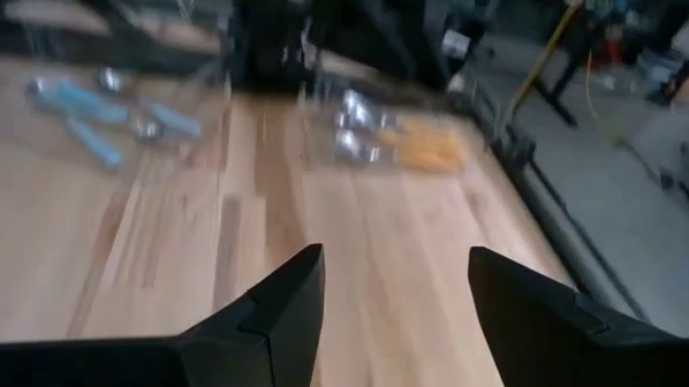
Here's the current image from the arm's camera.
how far is the teal handle at pixel (x=108, y=154) away from the gripper tips
Answer: Roughly 40.1 centimeters.
